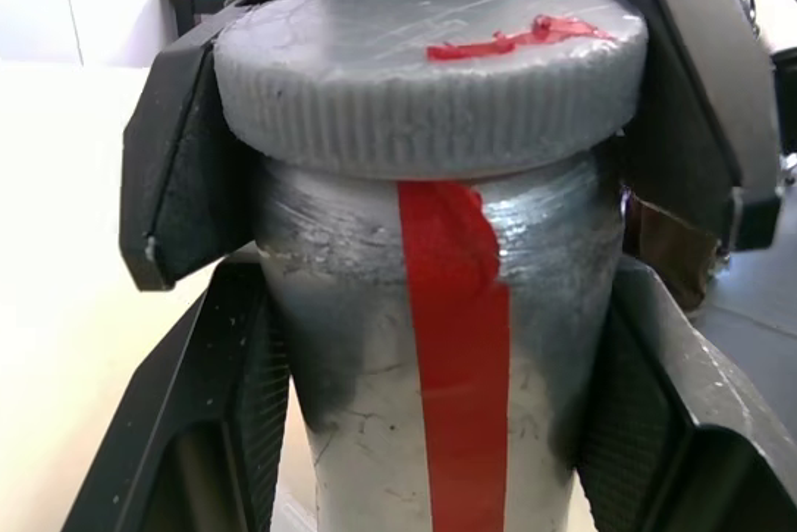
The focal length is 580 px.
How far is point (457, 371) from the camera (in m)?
0.062
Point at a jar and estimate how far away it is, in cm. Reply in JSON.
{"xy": [452, 416], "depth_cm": 6.5}
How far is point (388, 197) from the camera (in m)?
0.056
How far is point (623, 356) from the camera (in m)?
0.067
